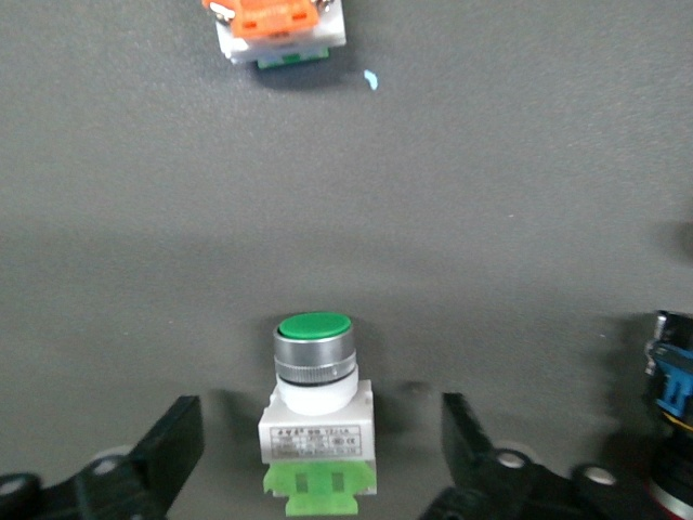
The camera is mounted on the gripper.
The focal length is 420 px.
As the crow flies, pixel <416, 419> to the pale-green button at <316, 416> is 5 cm.
Going straight from pixel <178, 361> to pixel <126, 403> covers 3 cm.
The pale-green button at <316, 416> is at a depth of 14 cm.
Pixel <217, 92> sits 14 cm from the camera.
In camera coordinates, pixel <178, 361> has a depth of 16 cm.
Along the camera's viewing axis, pixel <610, 191> is 14 cm out.
Along the optical axis, pixel <126, 403> is offset behind pixel <361, 109> by 2 cm.
The distance between the lens and pixel <537, 180> is 14 cm.
